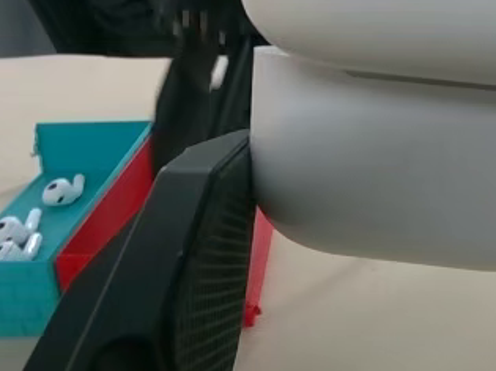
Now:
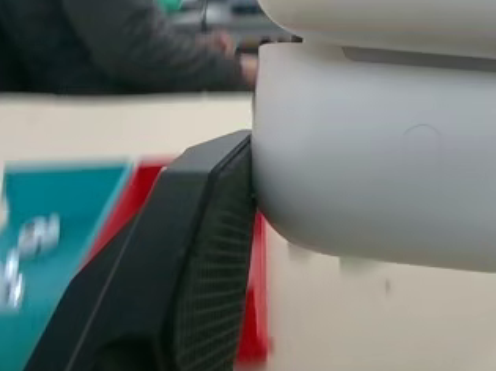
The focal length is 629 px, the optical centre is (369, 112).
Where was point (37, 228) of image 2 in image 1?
[60, 185]
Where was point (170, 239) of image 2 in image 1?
on the gripper
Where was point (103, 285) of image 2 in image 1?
on the gripper
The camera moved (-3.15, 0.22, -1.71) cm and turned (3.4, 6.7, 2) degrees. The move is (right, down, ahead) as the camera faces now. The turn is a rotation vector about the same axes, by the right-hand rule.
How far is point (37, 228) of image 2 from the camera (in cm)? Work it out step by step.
In image 1: (60, 185)
Lens distortion: small
With the camera's turn undone = (60, 185) rotated by (-3.4, -6.7, -2) degrees = (-37, 243)
Parallax in x = -37 - 37 = -74 px
Pixels from centre = -37 - 369 = -406 px
Depth = (focal length × move right - pixels from centre × move ahead) / parallax = (629 × (-3.15) - (-406) × (-1.71)) / (-74) = (-1981.35 - 694.26) / (-74) = -2675.61 / (-74) = 36.2 cm
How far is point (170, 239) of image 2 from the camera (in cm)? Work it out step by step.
In image 1: it moves with the camera, so can't triangulate
Depth ≈ 6.8 cm
